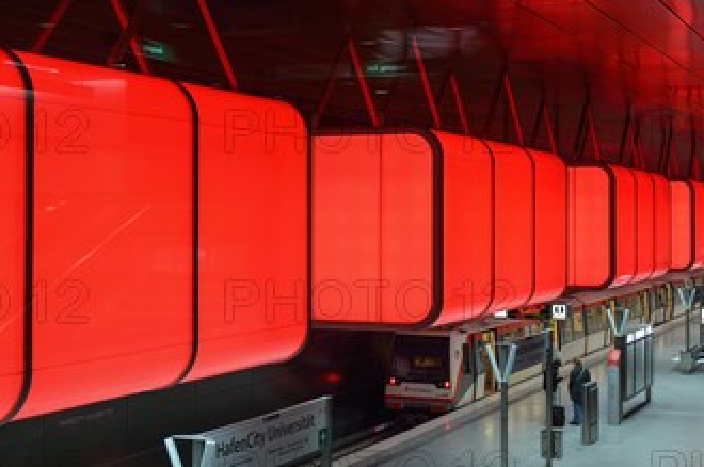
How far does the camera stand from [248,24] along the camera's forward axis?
845cm

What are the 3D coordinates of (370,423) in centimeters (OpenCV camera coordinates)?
(43, 437, 2516)

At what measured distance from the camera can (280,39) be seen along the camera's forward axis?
358 inches

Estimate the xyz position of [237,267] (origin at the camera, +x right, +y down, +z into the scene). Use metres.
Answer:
(-0.40, 0.12, 3.85)

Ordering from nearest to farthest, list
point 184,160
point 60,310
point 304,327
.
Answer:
point 60,310 < point 184,160 < point 304,327

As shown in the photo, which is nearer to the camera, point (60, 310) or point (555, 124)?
point (60, 310)

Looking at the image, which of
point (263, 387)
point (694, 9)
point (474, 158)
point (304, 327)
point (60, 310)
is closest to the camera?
point (60, 310)

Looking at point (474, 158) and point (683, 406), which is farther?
point (683, 406)

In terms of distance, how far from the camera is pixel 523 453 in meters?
15.1

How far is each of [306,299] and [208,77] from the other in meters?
8.23

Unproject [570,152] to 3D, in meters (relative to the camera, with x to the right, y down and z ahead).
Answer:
(4.18, -1.55, 20.40)

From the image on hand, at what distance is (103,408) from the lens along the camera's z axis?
57.0ft

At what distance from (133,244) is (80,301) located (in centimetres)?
29

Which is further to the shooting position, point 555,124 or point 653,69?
point 555,124

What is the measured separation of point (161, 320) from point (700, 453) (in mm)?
12801

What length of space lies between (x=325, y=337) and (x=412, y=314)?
1994 centimetres

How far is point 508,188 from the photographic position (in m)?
6.28

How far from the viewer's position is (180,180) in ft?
11.6

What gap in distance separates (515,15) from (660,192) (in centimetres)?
318

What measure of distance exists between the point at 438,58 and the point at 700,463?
7.23 metres

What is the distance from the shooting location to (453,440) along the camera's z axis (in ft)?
52.0

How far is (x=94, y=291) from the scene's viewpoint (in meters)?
3.15

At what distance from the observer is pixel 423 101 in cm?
1445
